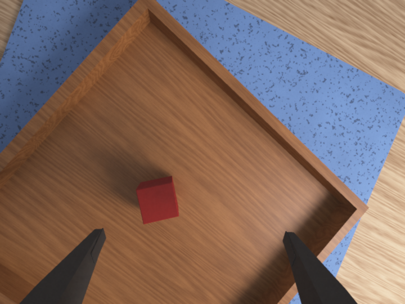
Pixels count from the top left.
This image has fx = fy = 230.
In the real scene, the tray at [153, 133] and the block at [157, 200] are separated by 2.1 in, point to point.
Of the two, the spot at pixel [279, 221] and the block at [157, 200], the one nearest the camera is the block at [157, 200].
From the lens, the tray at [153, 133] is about 7.3 in away.
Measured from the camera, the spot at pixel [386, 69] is 8.4 in away.
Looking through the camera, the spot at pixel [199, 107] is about 7.4 in away.
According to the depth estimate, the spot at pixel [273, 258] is 8.2 in from the camera.
